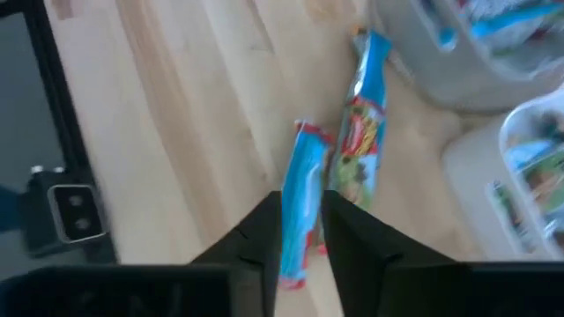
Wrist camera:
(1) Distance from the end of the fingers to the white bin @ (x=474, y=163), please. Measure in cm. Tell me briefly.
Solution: It's 16.2 cm.
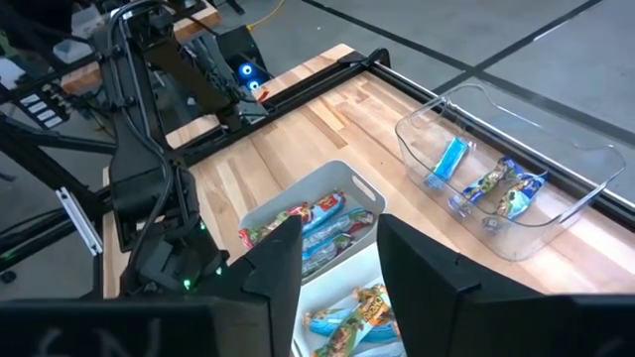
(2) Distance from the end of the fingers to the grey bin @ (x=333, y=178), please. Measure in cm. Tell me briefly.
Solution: It's 43.2 cm.
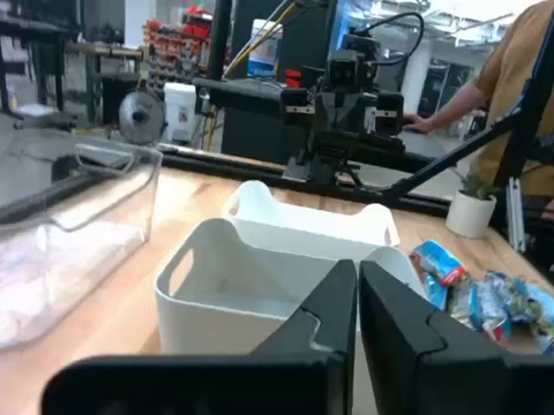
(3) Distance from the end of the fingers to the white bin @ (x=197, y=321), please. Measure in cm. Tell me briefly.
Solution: It's 16.3 cm.
